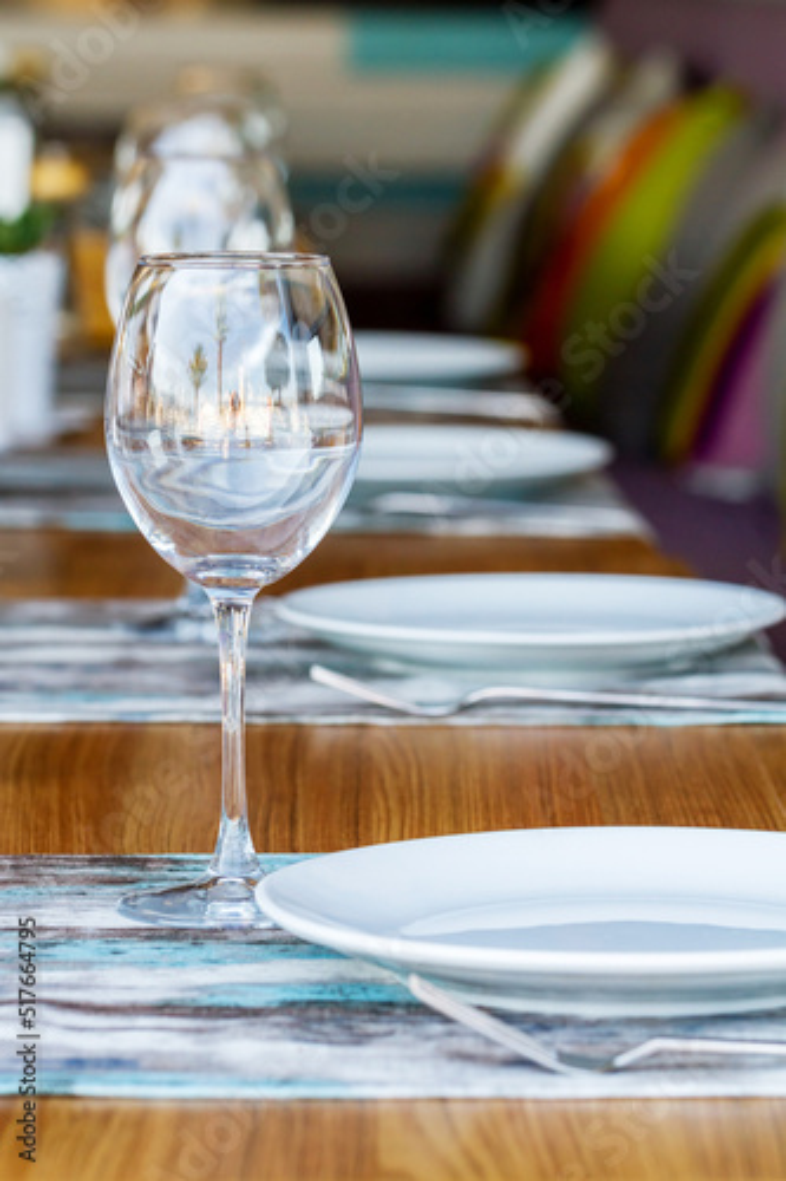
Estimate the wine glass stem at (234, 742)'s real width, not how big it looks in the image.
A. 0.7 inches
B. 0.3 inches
B
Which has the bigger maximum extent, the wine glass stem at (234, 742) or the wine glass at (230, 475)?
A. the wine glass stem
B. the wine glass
B
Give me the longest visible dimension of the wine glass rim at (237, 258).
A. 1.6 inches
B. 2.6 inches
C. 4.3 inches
B
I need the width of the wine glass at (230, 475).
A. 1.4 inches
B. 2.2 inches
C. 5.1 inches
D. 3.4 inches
D
